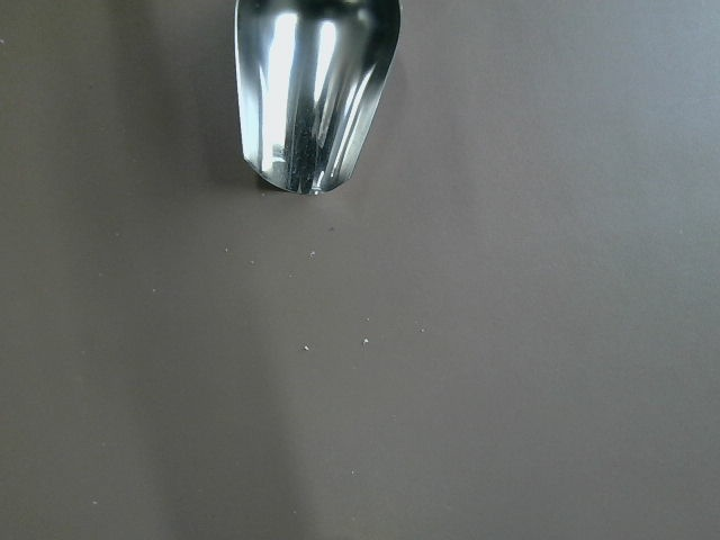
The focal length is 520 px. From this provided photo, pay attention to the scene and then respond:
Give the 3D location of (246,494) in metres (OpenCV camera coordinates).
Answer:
(-0.076, 0.151, 0.347)

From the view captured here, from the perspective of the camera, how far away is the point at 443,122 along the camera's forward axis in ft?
1.138

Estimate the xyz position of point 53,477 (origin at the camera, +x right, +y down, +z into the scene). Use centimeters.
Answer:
(-20.5, 13.9, 34.4)

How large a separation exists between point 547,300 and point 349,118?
0.177 meters

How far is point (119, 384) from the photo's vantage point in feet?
1.131

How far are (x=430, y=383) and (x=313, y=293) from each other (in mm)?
99

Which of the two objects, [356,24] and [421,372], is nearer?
[356,24]

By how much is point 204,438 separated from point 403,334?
0.149 m

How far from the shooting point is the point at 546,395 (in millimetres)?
351

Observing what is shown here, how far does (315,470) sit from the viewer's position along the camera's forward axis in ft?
1.143

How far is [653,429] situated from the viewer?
0.353 m

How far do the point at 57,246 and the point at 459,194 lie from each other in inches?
10.55

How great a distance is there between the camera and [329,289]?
347 millimetres

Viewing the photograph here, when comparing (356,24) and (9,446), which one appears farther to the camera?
(9,446)

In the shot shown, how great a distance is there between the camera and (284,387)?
1.139 feet

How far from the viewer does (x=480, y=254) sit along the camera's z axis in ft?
1.144

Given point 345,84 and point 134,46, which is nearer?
point 345,84

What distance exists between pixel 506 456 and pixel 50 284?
12.80 inches

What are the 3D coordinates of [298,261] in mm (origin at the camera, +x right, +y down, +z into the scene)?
(-42, -5, 346)

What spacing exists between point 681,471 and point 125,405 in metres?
0.378

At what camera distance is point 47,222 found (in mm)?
342
